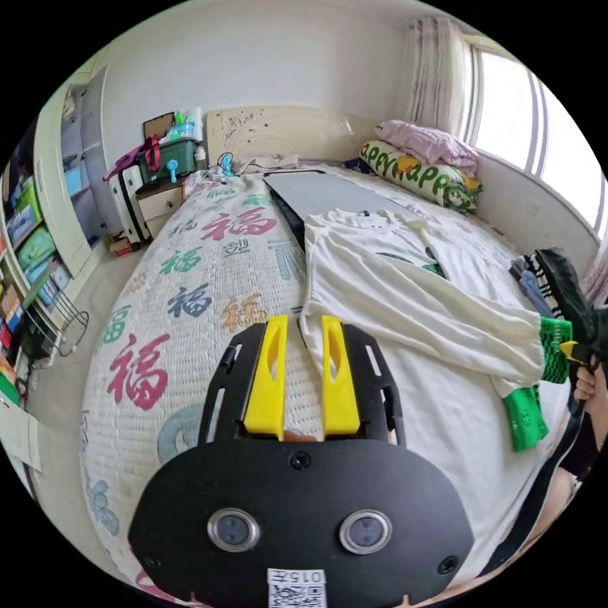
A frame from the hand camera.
Operator: how far past the point at [435, 439] is the point at [146, 293], depth-wise
Measure in centimetres. No need to be exact. Reply in plain English.
Robot: The point at [146, 293] sits deeper in the scene than the point at [435, 439], by 17 cm.
Operator: how far past the point at [442, 384] is the point at [143, 250], depth-wise
Measure in centimetres. No need to be exact. Reply in plain English.
Robot: The point at [143, 250] sits deeper in the scene than the point at [442, 384], by 123 cm.
Operator: how far past the point at [376, 233] is the point at [293, 158], depth-wise
Measure in centimetres. No need to be exact. Reply in plain English.
Robot: The point at [293, 158] sits deeper in the scene than the point at [376, 233], by 96 cm.
Operator: Let me know the depth of the point at [437, 309]. Measure in centimetres. No need to be exact. Reply in plain English.
Robot: Seen from the camera, the point at [437, 309] lies at a depth of 29 cm.
